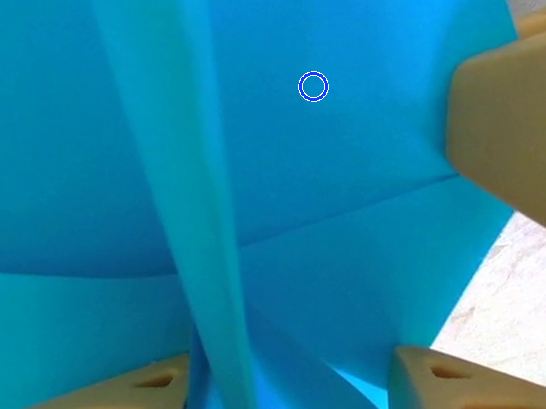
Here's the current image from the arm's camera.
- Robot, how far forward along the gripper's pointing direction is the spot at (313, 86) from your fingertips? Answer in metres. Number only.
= 0.010
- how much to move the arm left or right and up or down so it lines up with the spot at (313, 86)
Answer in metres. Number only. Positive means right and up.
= +0.002, +0.049
